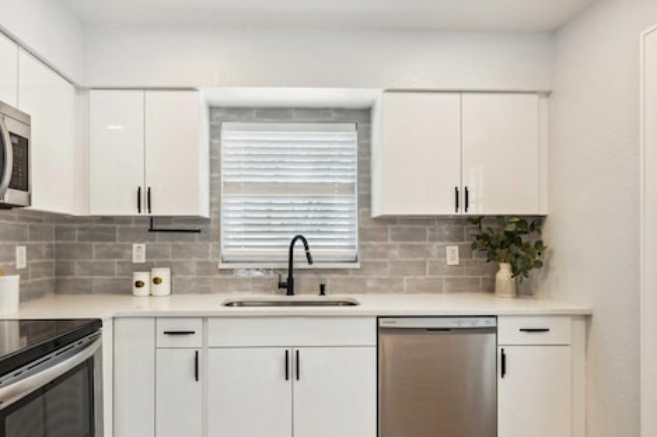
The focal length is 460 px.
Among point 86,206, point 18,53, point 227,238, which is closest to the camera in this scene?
point 18,53

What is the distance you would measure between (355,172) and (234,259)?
0.97 m

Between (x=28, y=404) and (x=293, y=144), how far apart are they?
209cm

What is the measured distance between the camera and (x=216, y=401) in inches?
84.5

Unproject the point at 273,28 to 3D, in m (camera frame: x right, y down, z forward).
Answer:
(-0.31, -1.04, 2.57)

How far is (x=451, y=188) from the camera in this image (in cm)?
267

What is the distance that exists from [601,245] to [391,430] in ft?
4.45

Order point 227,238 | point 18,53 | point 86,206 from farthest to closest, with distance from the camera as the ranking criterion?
point 227,238 > point 86,206 > point 18,53

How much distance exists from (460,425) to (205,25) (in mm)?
2489

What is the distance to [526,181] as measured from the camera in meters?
2.72

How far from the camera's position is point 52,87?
7.22ft

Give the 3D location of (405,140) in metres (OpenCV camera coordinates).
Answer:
(0.43, -0.44, 2.67)

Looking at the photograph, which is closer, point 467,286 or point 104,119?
point 104,119

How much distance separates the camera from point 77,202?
95.8 inches

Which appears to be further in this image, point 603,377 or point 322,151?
point 322,151

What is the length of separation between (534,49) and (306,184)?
1529mm

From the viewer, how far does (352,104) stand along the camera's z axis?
9.56 ft

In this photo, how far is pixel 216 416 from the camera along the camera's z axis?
7.03 feet

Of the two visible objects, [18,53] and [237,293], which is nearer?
[18,53]

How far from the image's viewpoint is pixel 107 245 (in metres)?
2.77

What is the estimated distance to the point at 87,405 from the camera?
177 centimetres

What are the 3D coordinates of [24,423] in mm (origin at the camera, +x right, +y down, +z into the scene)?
(-935, 630, 1314)

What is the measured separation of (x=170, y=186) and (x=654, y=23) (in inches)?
93.1
